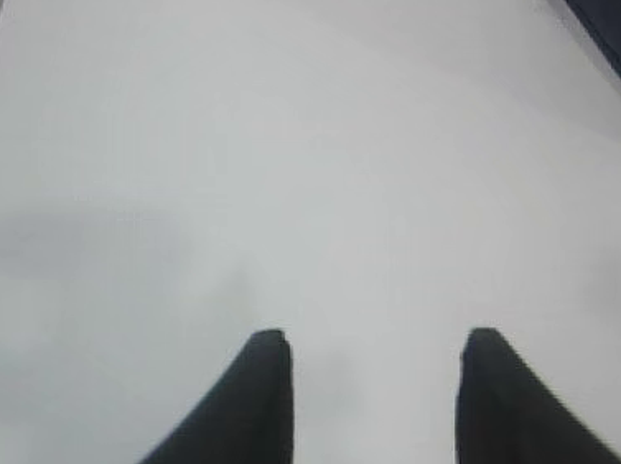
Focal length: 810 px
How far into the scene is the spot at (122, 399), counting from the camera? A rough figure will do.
40cm
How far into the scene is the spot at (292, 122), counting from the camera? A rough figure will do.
48cm
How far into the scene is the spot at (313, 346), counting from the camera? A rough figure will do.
40cm
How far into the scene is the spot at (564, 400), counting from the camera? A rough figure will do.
36cm
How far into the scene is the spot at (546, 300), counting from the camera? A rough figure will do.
38cm
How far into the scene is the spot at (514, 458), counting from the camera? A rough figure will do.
8cm
